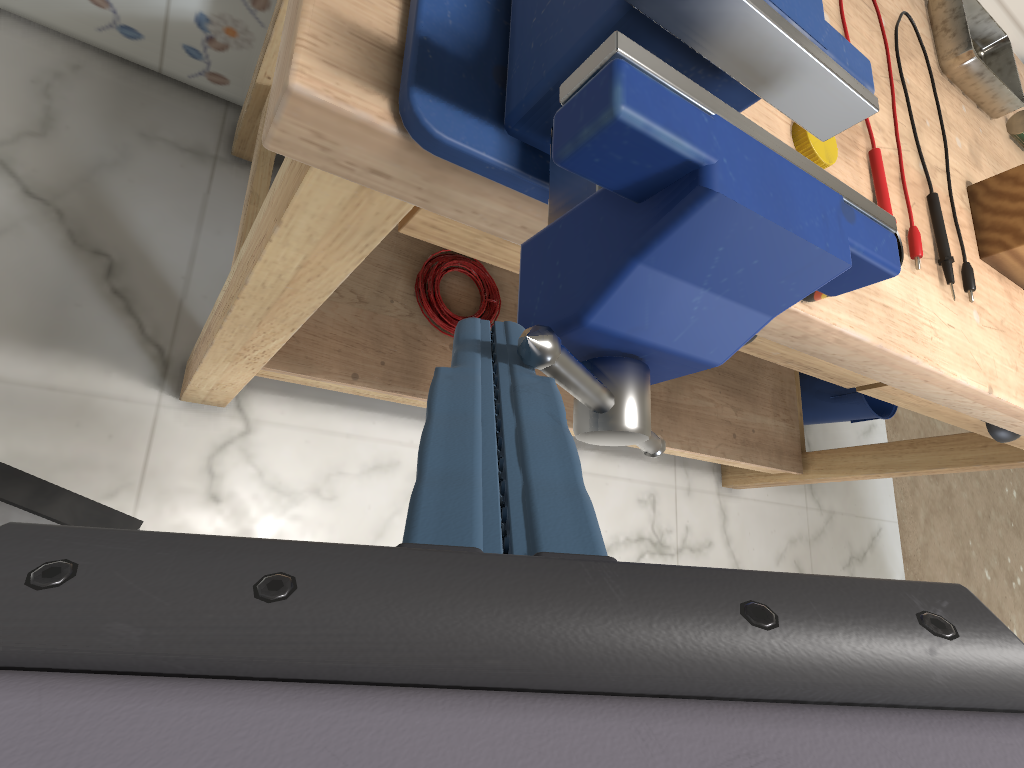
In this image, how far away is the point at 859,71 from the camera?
23.6cm

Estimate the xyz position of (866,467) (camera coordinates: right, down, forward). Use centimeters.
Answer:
(80.9, 19.1, 136.7)

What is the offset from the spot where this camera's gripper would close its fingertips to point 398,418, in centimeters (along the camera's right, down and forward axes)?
(-21.6, 7.9, 97.7)

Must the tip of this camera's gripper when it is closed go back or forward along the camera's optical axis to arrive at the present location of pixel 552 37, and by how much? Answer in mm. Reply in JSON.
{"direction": "forward", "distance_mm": 41}

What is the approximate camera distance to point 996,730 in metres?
0.063

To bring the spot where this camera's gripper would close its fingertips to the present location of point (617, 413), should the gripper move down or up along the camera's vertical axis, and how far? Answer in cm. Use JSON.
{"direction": "down", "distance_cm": 2.2}

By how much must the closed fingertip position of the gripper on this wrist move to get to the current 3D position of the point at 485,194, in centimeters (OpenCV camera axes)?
(-0.5, -8.4, 9.3)

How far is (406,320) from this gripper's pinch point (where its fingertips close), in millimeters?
776

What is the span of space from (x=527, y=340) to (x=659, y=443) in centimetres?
15.0

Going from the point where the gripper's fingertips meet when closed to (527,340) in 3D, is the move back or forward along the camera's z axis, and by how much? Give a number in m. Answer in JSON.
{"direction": "back", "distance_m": 0.047}

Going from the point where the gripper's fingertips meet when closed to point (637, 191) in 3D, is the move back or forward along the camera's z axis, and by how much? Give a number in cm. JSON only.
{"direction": "back", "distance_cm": 3.0}

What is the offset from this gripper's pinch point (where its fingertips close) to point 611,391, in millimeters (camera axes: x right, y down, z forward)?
(45, 14, 12)

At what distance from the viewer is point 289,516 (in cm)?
103.5

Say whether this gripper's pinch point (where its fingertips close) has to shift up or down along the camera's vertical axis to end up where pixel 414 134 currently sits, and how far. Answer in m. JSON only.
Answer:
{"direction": "up", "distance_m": 0.097}

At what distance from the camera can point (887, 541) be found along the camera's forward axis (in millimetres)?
2121

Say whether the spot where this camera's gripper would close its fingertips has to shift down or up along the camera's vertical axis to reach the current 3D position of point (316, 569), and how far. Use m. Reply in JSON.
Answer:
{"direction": "down", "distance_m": 0.033}

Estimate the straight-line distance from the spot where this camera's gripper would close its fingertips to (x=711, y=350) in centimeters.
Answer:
8.6

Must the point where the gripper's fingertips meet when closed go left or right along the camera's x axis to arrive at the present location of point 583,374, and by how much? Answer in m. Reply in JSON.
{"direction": "right", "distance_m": 0.031}

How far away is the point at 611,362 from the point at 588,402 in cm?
2.6
